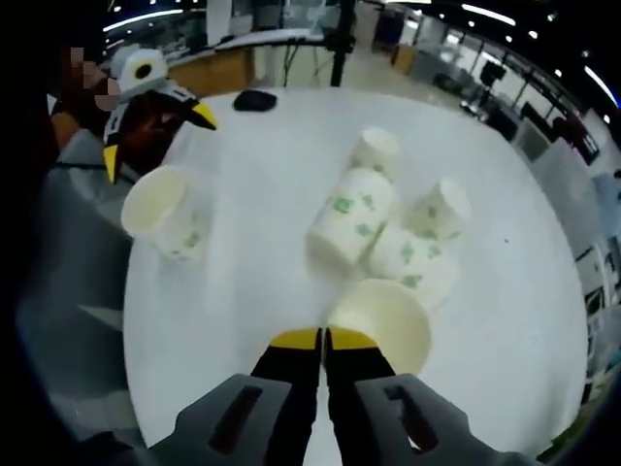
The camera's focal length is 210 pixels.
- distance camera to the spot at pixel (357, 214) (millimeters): 172
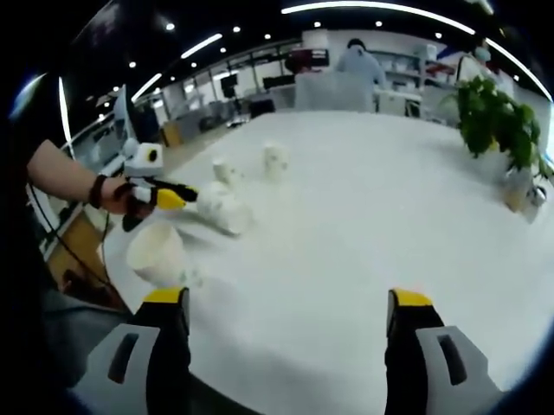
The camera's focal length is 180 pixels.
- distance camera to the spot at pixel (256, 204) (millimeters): 344
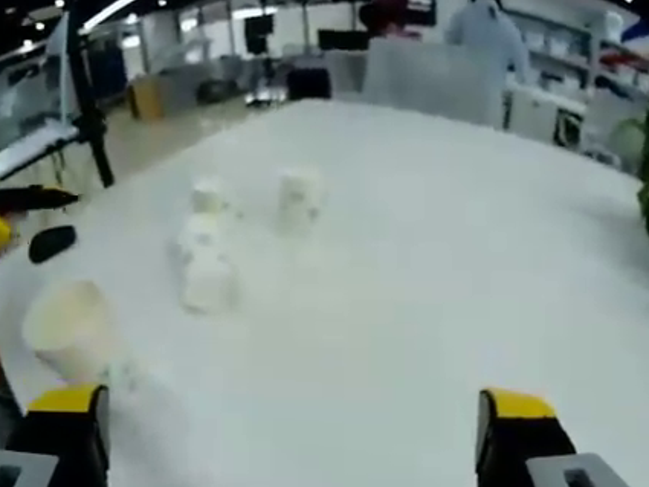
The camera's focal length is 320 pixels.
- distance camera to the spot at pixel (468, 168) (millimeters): 606
